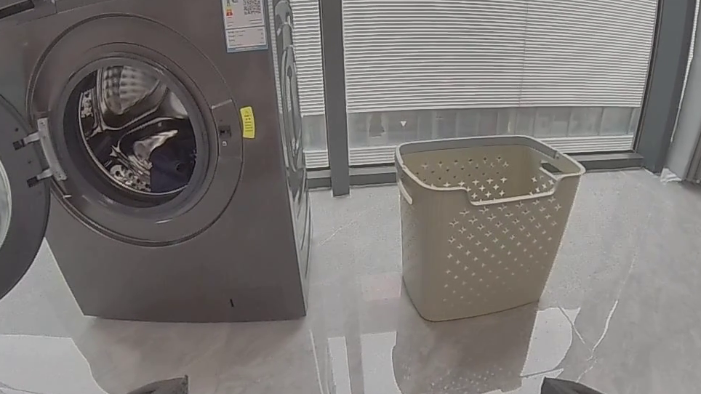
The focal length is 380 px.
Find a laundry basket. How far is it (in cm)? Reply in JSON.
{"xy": [487, 206], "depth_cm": 69.2}
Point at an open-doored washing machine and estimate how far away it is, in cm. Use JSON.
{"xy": [94, 63], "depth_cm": 55.9}
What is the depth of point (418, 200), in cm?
71.7
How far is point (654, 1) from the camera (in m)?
1.293
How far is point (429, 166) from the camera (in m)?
0.909
